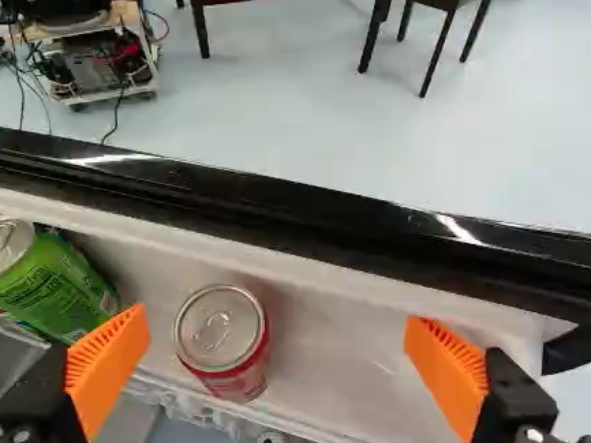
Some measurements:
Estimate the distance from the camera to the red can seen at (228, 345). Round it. ~19 cm.
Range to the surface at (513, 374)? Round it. ~12 cm.
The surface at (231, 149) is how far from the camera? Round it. ~141 cm.
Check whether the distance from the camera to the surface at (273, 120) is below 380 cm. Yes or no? Yes.
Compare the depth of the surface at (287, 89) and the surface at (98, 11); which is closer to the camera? The surface at (98, 11).
